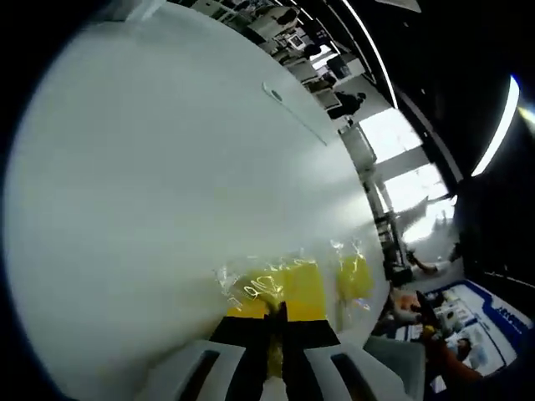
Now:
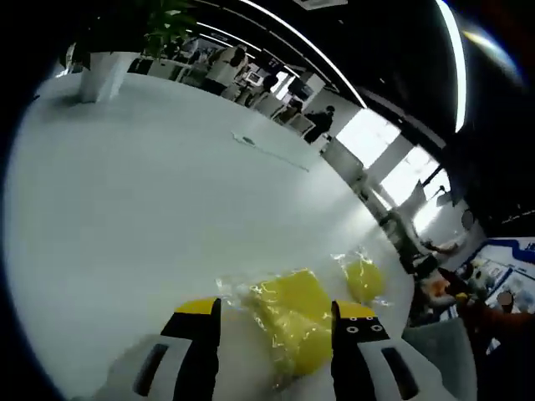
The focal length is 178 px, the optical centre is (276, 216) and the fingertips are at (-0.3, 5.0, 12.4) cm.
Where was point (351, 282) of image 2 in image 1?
[342, 276]
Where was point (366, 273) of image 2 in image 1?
[358, 271]
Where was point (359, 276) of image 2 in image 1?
[352, 272]
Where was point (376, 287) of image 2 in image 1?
[363, 288]
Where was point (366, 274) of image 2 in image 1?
[358, 272]
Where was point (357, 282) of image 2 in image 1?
[347, 278]
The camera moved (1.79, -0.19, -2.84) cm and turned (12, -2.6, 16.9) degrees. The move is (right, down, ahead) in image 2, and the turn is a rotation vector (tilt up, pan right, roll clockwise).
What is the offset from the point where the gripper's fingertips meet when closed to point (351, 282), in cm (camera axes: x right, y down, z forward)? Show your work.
Match in image 1: (342, 276)
Lens distortion: too large to triangulate
Estimated depth ≈ 25.7 cm
Right of the camera ≈ 12.3 cm
Down from the camera ≈ 10.9 cm
From the fingertips = (right, down, depth) - fingertips = (12.3, 10.9, 25.7) - (-0.3, 5.0, 12.4) = (12.6, 5.9, 13.3) cm
Is that point where the fingertips would close? no
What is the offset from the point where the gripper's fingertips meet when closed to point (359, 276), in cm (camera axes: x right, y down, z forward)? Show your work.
Match in image 1: (352, 272)
Lens distortion: too large to triangulate
Estimated depth ≈ 25.7 cm
Right of the camera ≈ 13.7 cm
Down from the camera ≈ 9.9 cm
From the fingertips = (right, down, depth) - fingertips = (13.7, 9.9, 25.7) - (-0.3, 5.0, 12.4) = (14.0, 4.9, 13.3) cm
Is that point where the fingertips would close? no
